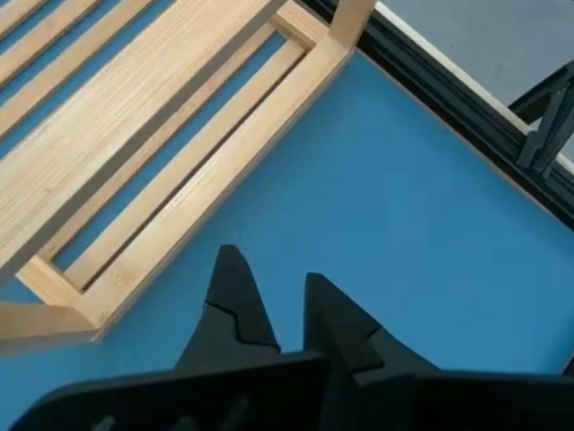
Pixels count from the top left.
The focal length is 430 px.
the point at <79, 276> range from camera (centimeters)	23.7
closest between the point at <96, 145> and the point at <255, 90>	point at <96, 145>
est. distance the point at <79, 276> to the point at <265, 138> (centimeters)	13.7
